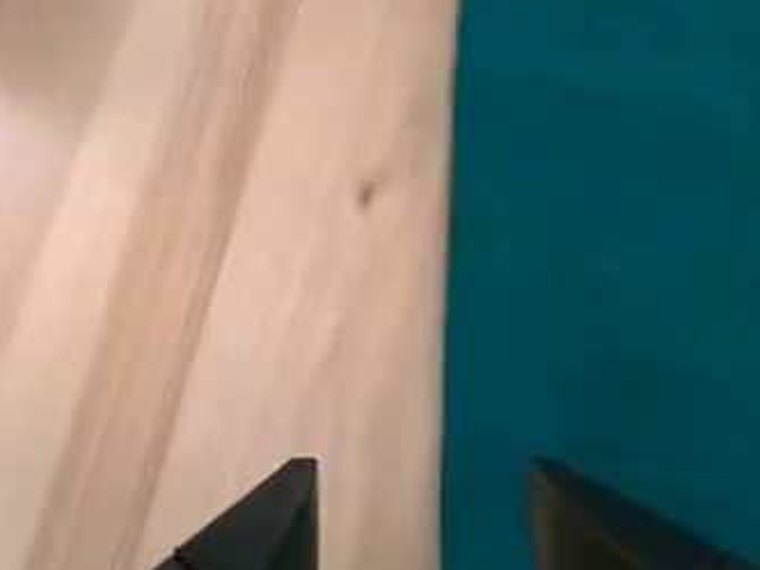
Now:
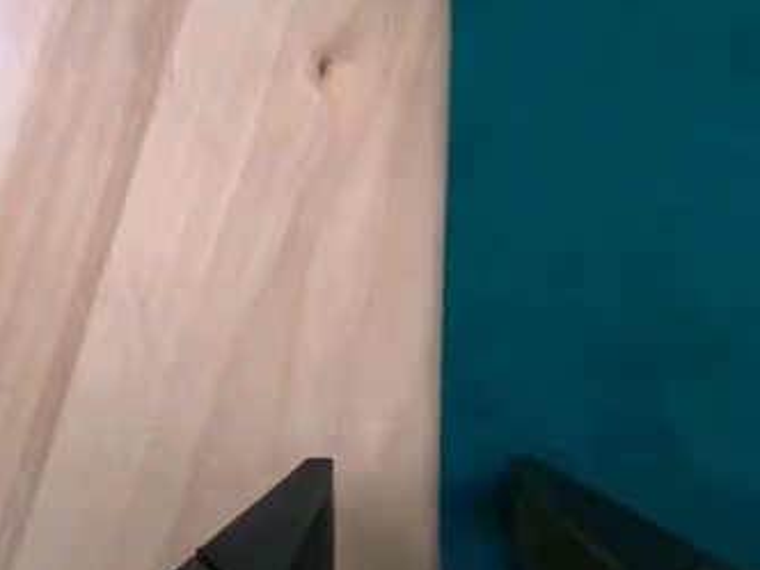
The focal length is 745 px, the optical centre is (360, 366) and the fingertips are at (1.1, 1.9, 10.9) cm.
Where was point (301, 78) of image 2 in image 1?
[348, 207]
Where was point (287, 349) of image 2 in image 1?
[338, 414]
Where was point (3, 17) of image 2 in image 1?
[112, 159]
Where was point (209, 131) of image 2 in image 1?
[276, 248]
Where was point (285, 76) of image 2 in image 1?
[335, 205]
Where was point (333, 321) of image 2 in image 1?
[374, 391]
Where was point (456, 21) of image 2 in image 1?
[457, 146]
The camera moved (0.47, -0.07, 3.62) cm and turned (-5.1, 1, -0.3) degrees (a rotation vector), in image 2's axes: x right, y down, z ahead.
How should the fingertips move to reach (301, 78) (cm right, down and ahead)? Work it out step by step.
Same point in image 1: (348, 207)
Lens distortion: small
Without the rotation = (348, 207) rotated by (5.1, -1, 0.3) degrees = (336, 136)
Parallax in y = 136 - 78 = 58 px
Pixels from centre = 136 - 366 = -230 px
Depth = (focal length * move down - pixels from centre * move ahead) / parallax = (745 * (-0.07) - (-230) * 3.62) / 58 = (-52.15 - (-832.6)) / 58 = 780.45 / 58 = 13.5 cm
Right of the camera = (x - centre x) * depth / focal length = (301 - 360) * 13.5 / 745 = -1.1 cm
Down from the camera = (y - centre y) * depth / focal length = (78 - 366) * 13.5 / 745 = -5.2 cm
Offset = (right, down, depth) - fingertips = (-1.1, -5.2, 13.5) - (1.1, 1.9, 10.9) = (-2.2, -7.1, 2.6) cm
Between the fingers? no
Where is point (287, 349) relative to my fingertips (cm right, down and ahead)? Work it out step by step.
Same point in image 1: (338, 414)
Lens distortion: small
Without the rotation = (338, 414) rotated by (5.1, -1, 0.3) degrees = (325, 347)
Parallax in x = 325 - 287 = 38 px
Pixels from centre = 325 - 360 = -35 px
Depth = (focal length * move right - pixels from centre * move ahead) / parallax = (745 * 0.47 - (-35) * 3.62) / 38 = (350.15 - (-126.7)) / 38 = 476.85 / 38 = 12.5 cm
Right of the camera = (x - centre x) * depth / focal length = (287 - 360) * 12.5 / 745 = -1.2 cm
Down from the camera = (y - centre y) * depth / focal length = (349 - 366) * 12.5 / 745 = -0.3 cm
Offset = (right, down, depth) - fingertips = (-1.2, -0.3, 12.5) - (1.1, 1.9, 10.9) = (-2.3, -2.2, 1.6) cm
Between the fingers? no
